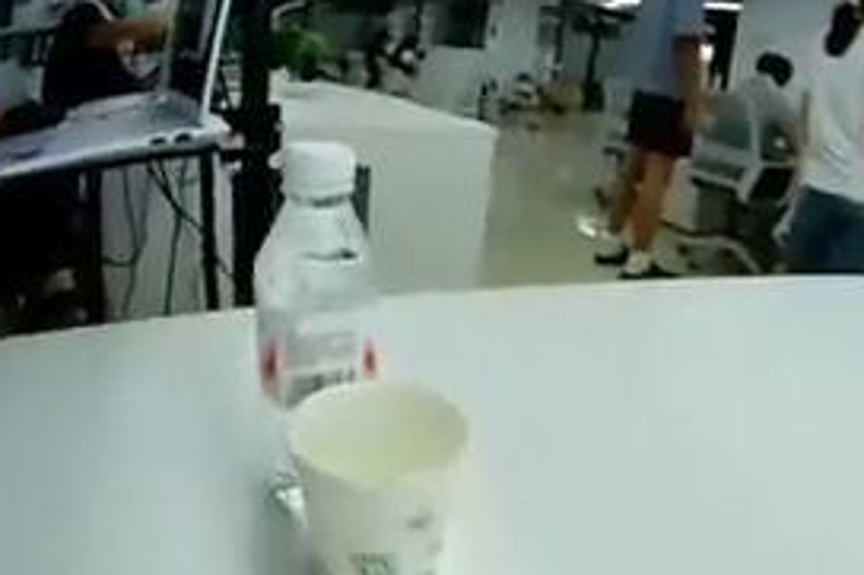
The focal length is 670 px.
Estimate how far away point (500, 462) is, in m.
0.397
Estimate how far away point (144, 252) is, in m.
1.670
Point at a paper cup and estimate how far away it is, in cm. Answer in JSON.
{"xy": [382, 446], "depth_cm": 28.6}
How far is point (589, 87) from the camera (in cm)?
497.3
